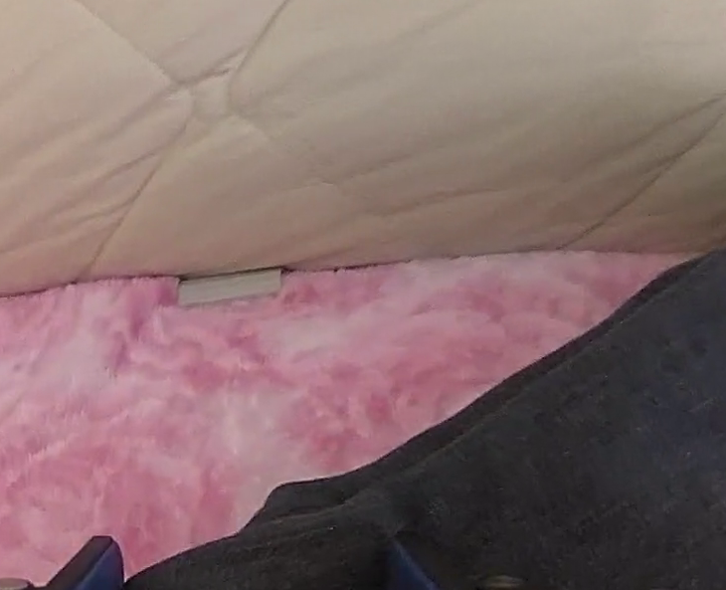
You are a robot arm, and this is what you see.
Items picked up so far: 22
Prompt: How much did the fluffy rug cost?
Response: Can't tell from the photo.

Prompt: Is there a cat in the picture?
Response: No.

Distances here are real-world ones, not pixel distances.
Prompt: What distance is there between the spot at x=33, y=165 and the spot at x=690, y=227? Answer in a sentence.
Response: The spot at x=33, y=165 and the spot at x=690, y=227 sit about 27.7 centimetres from each other.

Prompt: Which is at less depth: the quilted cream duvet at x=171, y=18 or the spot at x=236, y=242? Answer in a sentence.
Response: For the quilted cream duvet at x=171, y=18 versus the spot at x=236, y=242, closer to the camera is the quilted cream duvet at x=171, y=18.

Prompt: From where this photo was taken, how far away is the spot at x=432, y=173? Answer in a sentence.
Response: The spot at x=432, y=173 has a depth from the camera of 28.5 centimetres.

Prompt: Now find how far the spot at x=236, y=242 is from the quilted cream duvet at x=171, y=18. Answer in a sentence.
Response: The spot at x=236, y=242 lies at a distance from the quilted cream duvet at x=171, y=18 of about 9.7 centimetres.

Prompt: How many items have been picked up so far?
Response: 22 items

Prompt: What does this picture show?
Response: A quilted cream cover hangs over a fluffy pink and white surface, with a pale flat piece poking out from beneath it and dark fabric in the foreground.

